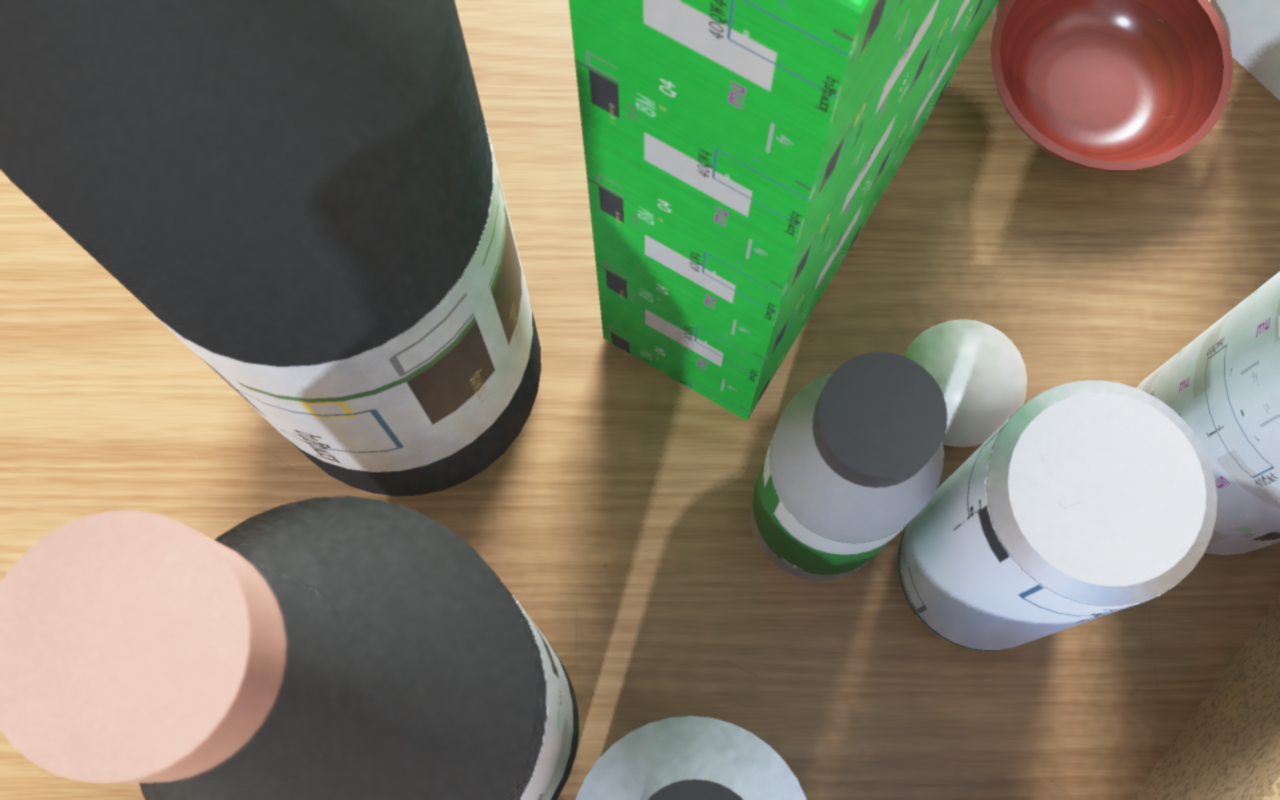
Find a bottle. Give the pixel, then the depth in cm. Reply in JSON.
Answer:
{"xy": [849, 466], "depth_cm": 34.0}

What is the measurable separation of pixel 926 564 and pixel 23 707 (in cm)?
29.6

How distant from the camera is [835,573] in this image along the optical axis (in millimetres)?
449

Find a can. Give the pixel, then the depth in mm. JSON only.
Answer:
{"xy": [1060, 519], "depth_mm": 335}

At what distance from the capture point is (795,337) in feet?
1.568

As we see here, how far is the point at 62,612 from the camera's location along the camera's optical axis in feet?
0.540

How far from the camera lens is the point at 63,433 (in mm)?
479

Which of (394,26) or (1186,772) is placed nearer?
(394,26)

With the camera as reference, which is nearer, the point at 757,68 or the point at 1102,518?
the point at 757,68

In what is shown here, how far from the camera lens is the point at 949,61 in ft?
1.484

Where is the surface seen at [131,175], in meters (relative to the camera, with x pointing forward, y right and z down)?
(0.238, -0.082, -0.036)

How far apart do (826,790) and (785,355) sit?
0.137 meters

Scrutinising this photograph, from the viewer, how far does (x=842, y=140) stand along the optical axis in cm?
29.3

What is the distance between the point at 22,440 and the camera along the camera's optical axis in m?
0.479

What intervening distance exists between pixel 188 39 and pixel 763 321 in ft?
0.620

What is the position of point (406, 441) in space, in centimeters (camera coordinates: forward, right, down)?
(40.3, -6.4, 1.1)

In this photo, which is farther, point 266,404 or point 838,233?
point 838,233

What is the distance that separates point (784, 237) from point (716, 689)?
0.187m

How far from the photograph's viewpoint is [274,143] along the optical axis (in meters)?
0.238
